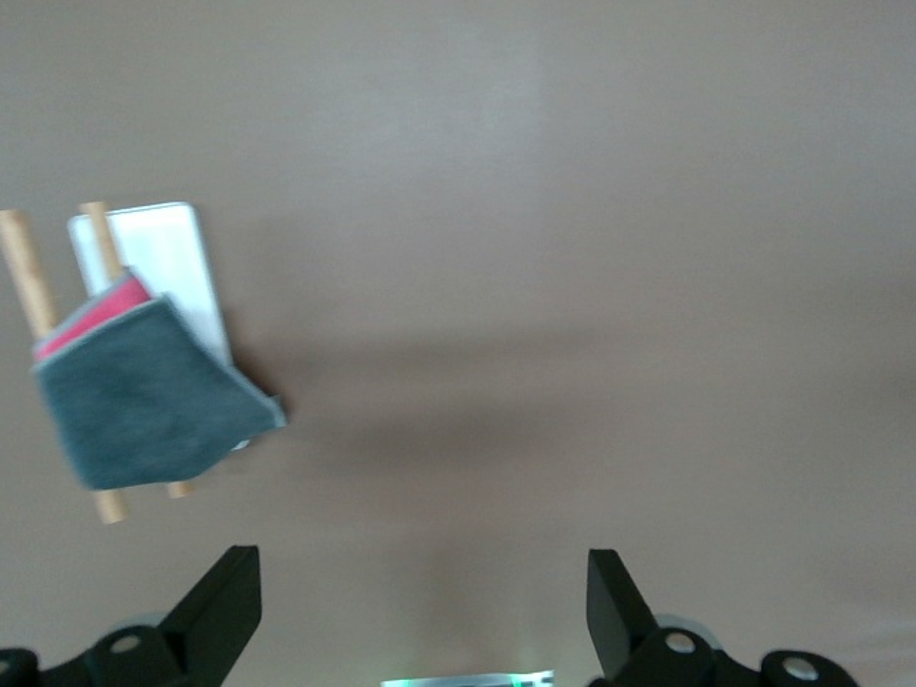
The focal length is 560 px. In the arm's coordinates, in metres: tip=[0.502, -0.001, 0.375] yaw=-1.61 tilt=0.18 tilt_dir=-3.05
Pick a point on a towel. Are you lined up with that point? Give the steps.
Towel: at (142, 402)
Spot straight below the gripper: (441, 311)
Offset right in the picture ≈ -0.231 m
Offset up in the picture ≈ -0.044 m
Picture right, in the arm's axes = (cos(yaw), sin(yaw)) = (cos(-1.61), sin(-1.61)) = (-0.039, -0.999)
Picture up, in the arm's axes = (-sin(yaw), cos(yaw)) = (0.999, -0.039)
Move = offset right × picture right + offset up × picture up = -0.231 × (-0.039, -0.999) + (-0.044) × (0.999, -0.039) = (-0.035, 0.232) m
New position = tip + move = (0.502, -0.001) + (-0.035, 0.232) = (0.467, 0.231) m
Length of the move = √((-0.035)² + 0.232²) = 0.235 m
Lined up (within 0.02 m)? 0.235 ≥ 0.02, so no
